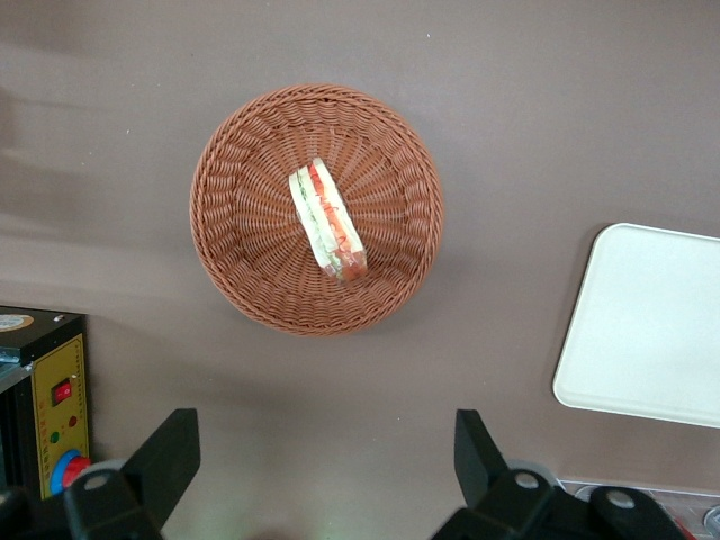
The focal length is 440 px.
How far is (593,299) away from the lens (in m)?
0.584

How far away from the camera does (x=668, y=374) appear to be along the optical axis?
610 mm

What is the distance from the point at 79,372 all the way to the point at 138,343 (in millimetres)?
82

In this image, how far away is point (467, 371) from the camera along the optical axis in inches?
24.15

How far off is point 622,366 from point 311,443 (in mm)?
459

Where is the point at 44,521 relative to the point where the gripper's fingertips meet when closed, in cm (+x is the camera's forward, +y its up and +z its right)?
(-6.4, -0.3, -6.0)

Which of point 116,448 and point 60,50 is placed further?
point 116,448

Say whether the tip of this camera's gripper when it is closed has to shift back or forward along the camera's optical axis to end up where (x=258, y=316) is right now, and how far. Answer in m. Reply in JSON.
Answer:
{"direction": "forward", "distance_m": 0.370}

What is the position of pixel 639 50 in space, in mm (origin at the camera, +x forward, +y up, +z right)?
(509, 265, 324)

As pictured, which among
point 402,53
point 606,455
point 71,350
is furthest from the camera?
point 606,455

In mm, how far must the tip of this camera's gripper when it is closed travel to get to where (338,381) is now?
466

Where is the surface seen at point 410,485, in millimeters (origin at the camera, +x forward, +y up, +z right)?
(661, -319, 72)

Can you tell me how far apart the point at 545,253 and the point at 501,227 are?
0.227 ft

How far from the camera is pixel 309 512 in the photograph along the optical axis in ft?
2.212

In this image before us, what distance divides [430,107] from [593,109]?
0.198 m

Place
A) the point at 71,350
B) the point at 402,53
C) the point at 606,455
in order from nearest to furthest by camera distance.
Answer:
1. the point at 402,53
2. the point at 71,350
3. the point at 606,455

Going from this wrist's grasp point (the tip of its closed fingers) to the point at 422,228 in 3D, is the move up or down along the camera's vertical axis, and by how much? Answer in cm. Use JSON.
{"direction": "up", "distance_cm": 10.9}

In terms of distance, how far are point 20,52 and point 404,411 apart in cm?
66.2

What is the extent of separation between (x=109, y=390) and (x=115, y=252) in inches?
8.11

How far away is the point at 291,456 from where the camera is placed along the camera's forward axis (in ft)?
2.131

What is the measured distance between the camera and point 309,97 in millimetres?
475

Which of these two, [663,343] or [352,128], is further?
[663,343]

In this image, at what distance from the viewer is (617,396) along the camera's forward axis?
24.39 inches

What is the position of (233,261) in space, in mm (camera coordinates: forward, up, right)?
(546, 18, -162)

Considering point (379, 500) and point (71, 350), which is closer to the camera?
point (71, 350)

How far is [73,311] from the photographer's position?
594 mm

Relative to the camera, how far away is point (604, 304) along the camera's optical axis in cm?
58.6
